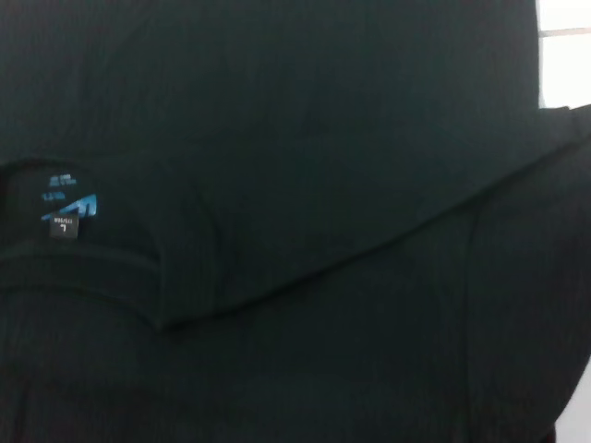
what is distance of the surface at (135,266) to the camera 29.7 centimetres
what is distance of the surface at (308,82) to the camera 32.2 centimetres
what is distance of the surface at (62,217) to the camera 33.2 centimetres
